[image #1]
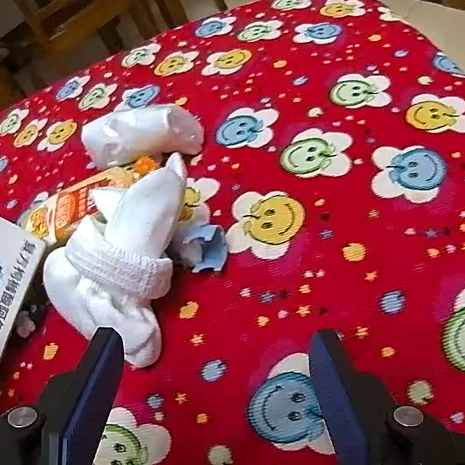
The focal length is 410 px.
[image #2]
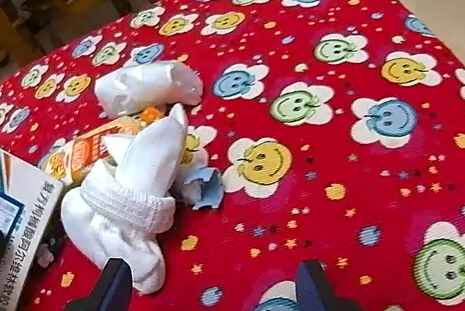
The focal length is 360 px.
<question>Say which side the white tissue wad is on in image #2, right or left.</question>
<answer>left</answer>
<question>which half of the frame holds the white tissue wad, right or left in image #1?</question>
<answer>left</answer>
